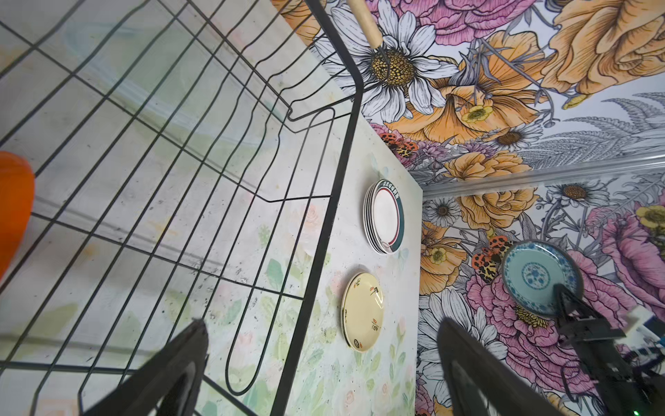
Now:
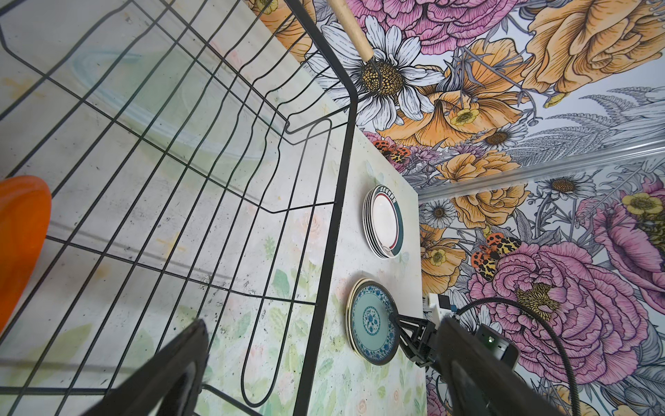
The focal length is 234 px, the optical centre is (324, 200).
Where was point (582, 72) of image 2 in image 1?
[607, 73]
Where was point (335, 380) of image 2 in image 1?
[323, 370]
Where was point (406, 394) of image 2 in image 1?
[395, 388]
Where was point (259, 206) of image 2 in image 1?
[255, 194]
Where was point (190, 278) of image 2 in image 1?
[180, 262]
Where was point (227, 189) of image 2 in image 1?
[222, 175]
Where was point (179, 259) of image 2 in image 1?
[171, 243]
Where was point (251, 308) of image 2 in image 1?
[242, 295]
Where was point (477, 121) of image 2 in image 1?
[490, 119]
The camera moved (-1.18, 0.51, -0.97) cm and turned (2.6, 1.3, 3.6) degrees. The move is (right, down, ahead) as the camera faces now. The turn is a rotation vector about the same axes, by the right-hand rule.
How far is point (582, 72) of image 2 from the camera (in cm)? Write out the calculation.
Same point in image 1: (607, 73)
Lens distortion: small, but non-square pixels can throw off triangulation
Estimated depth ≈ 48.9 cm
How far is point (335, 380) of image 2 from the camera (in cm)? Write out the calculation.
Same point in image 1: (323, 370)
Lens distortion: small, but non-square pixels can throw off triangulation
Estimated depth ≈ 43.5 cm
